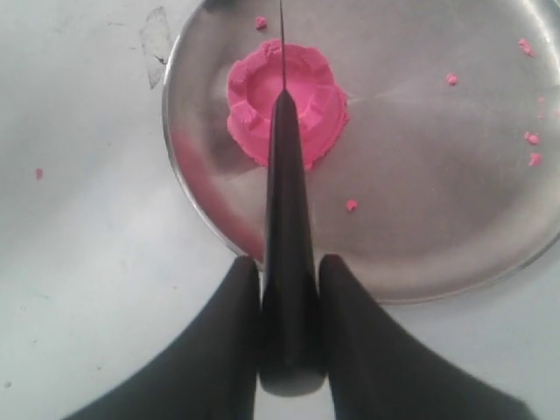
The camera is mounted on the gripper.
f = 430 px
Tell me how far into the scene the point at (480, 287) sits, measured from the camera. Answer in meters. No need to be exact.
It's roughly 0.23 m from the lens.

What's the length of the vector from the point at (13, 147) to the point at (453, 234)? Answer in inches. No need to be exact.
12 in

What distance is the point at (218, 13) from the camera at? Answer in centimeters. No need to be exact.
Around 31 cm.

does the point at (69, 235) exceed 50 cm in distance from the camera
no

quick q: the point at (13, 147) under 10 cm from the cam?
no

